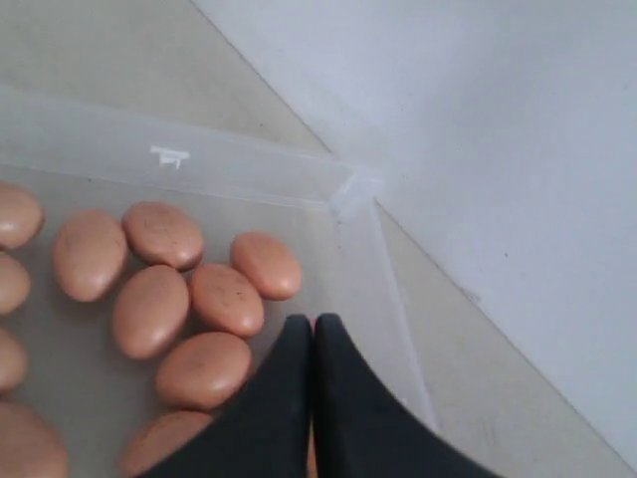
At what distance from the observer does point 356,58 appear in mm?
458

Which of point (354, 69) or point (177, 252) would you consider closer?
point (177, 252)

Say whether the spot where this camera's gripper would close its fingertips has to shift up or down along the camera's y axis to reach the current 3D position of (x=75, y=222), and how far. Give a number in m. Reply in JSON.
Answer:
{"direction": "up", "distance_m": 0.030}

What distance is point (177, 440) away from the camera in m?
0.263

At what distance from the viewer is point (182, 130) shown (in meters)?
0.356

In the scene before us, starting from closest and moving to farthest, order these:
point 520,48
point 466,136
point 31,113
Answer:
point 31,113 < point 520,48 < point 466,136

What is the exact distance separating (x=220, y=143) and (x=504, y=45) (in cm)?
22.6

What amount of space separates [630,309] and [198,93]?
43.0 centimetres

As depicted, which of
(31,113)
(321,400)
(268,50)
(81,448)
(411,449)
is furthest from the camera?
(268,50)

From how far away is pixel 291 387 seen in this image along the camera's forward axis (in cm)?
8.4

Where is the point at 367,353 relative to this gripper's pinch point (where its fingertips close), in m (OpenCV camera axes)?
(0.040, 0.072, 0.260)

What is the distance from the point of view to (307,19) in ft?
1.558

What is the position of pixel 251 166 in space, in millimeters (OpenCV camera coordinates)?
(-53, -42, 395)

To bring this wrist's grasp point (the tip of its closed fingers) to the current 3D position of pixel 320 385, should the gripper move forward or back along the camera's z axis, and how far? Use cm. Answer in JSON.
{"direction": "back", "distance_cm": 2.5}

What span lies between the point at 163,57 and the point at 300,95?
0.142 m

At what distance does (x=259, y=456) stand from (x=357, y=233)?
14.74 inches

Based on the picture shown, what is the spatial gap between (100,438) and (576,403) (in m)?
0.416

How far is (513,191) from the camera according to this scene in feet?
1.372

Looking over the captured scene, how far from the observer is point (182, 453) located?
0.064 metres

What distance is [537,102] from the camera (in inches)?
14.77

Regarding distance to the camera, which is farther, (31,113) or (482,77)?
(482,77)

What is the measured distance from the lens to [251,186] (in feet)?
1.382

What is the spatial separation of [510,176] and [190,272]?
27.1 centimetres

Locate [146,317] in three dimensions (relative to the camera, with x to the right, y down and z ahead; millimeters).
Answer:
(-100, 58, 290)

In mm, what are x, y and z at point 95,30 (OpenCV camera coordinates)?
(-214, -181, 477)

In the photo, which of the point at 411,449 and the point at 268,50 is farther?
the point at 268,50

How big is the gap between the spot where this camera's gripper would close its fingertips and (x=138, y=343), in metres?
0.194
